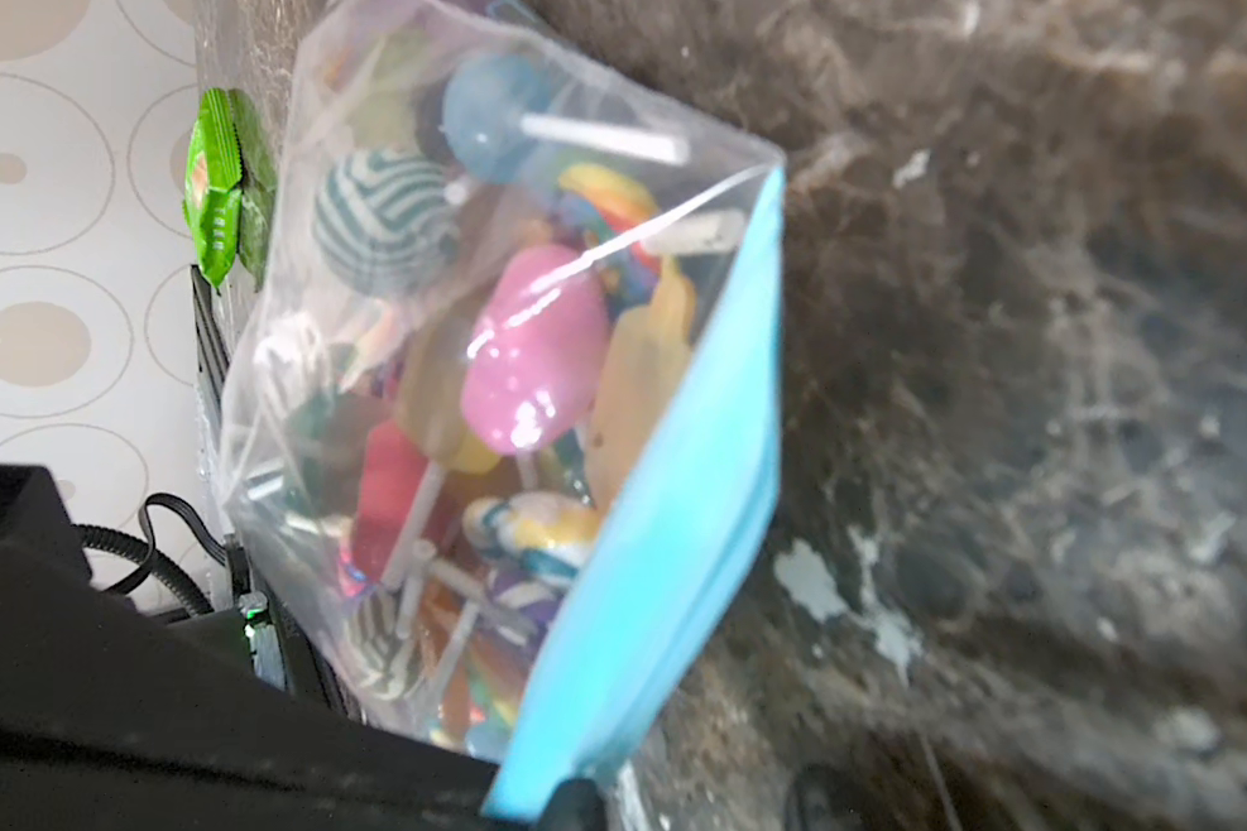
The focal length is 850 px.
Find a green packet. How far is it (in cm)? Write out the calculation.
Location: (215, 167)
Edge pixels: (208, 280), (221, 88)
Size in the image = sqrt((221 - 208)**2 + (280 - 88)**2) = 192 px
True size ~ 8.8 cm
Distance from the camera = focal length * true size / size in the image = 850 * 8.8 / 192 = 39.0 cm
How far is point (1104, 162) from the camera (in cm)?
6.3
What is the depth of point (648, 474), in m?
0.09
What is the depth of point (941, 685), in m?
0.08
